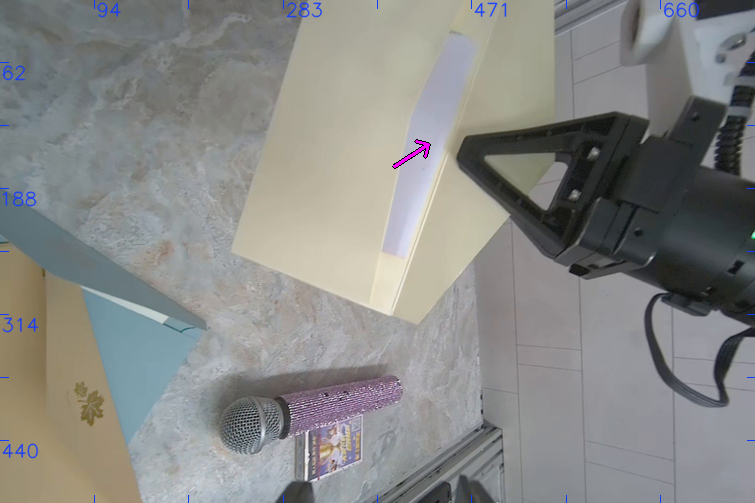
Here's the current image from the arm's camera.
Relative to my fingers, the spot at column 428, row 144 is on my right.
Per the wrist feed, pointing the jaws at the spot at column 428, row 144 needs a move up.
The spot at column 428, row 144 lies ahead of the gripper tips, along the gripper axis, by 17.3 centimetres.
